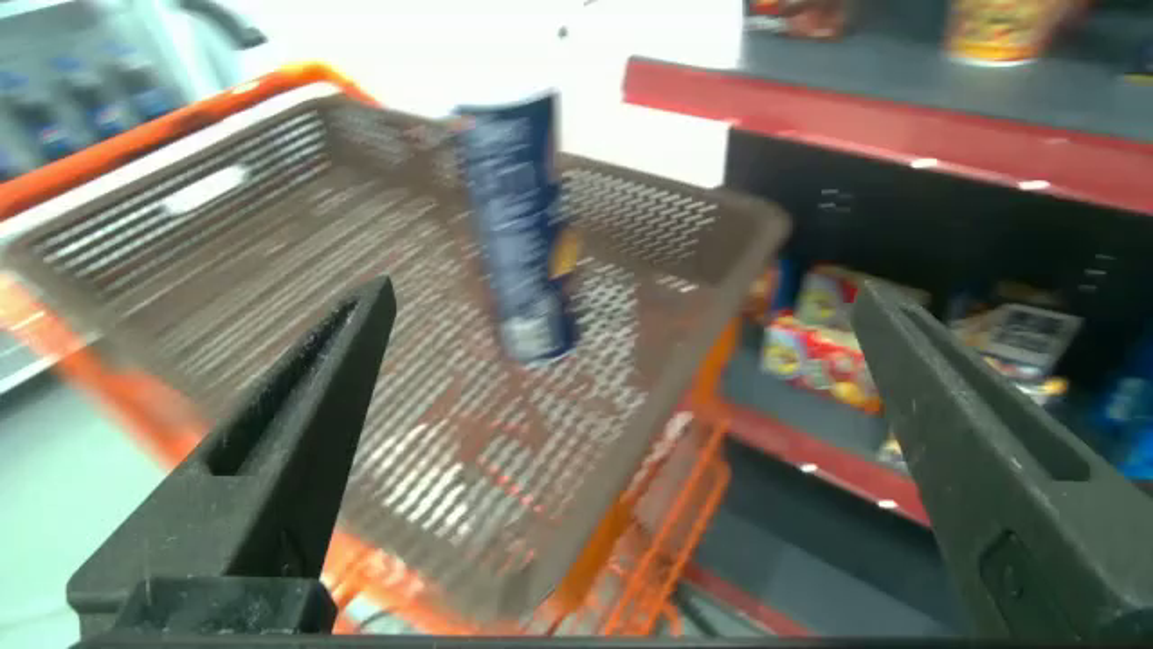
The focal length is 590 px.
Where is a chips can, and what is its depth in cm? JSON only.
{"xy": [519, 228], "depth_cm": 36.6}
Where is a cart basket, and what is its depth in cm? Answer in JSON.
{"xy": [163, 199], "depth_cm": 55.5}
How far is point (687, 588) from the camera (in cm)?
98.0
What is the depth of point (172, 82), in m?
1.477
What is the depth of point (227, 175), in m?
0.593
